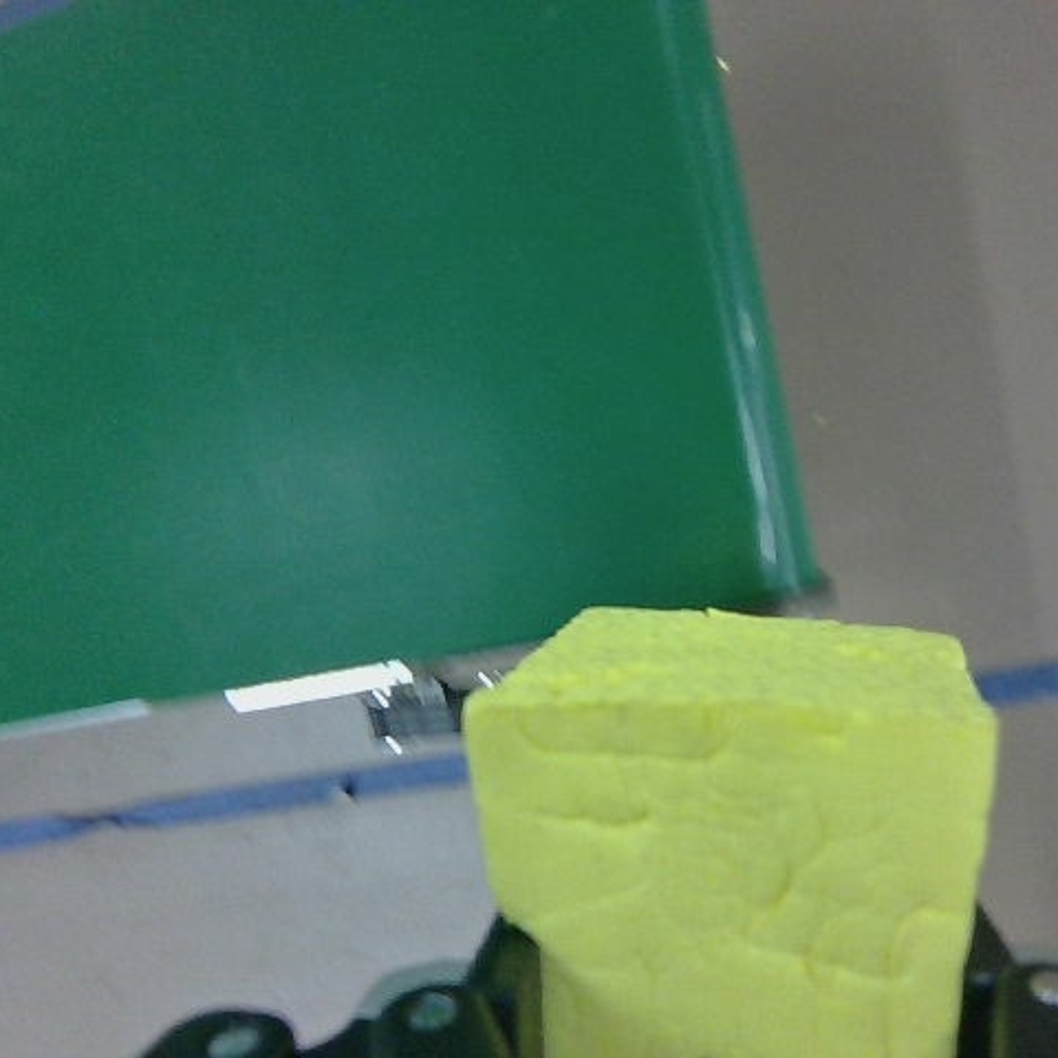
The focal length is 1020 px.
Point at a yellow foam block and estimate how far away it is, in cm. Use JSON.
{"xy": [737, 805], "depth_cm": 11.8}
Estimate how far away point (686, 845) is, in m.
0.120
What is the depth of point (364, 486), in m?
0.211
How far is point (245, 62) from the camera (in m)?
0.201
